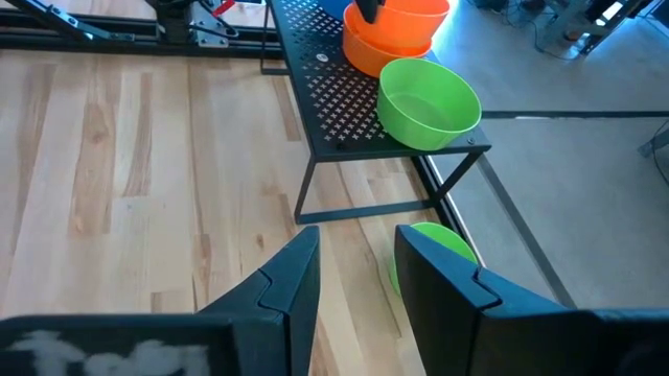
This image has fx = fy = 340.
Query: How far does the TCP still need to travel forward to reach the level of the green bowl located at <429, 103>?
Result: ~34.0 centimetres
Query: Question for the scene: gripper goes 69 centimetres ahead in its facing direction — is the orange bowl located at <410, 19> still beyond it?
Result: nope
Query: how far left right up down to get on the orange bowl located at <410, 19>
Result: right 7.2 centimetres / up 9.5 centimetres
Query: Whether the green bowl located at <429, 103> is to the gripper's right.
Result: yep
